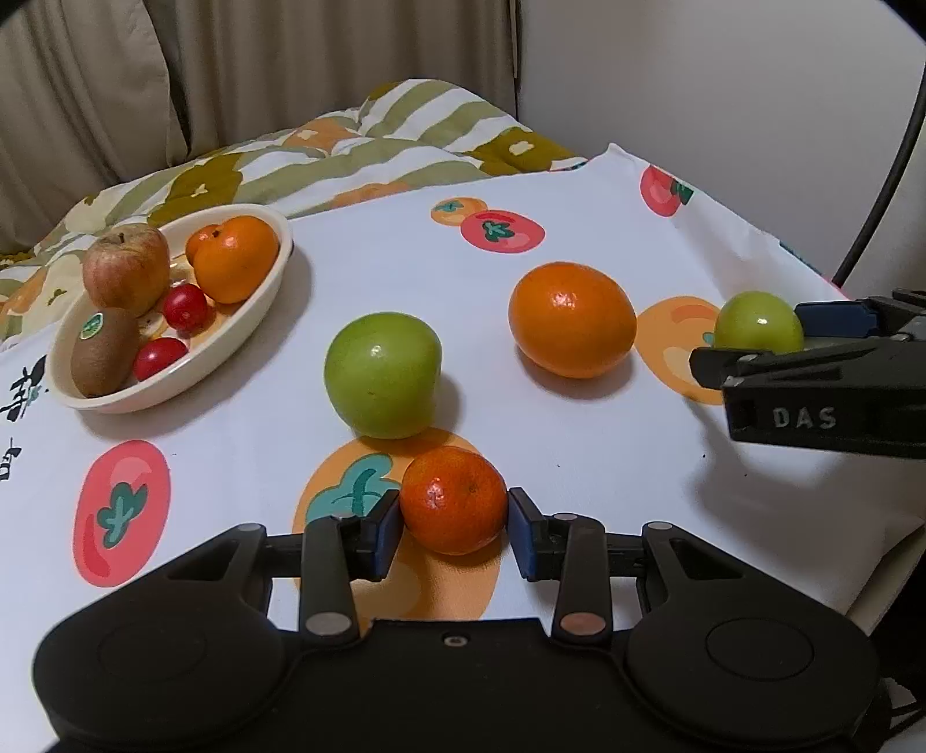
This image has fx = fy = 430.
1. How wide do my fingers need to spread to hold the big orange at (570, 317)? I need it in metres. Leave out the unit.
0.059
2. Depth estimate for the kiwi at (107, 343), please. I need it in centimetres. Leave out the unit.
18.8
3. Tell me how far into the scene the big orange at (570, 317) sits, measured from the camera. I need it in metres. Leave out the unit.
0.176
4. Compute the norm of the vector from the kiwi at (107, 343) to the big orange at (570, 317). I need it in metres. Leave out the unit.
0.250
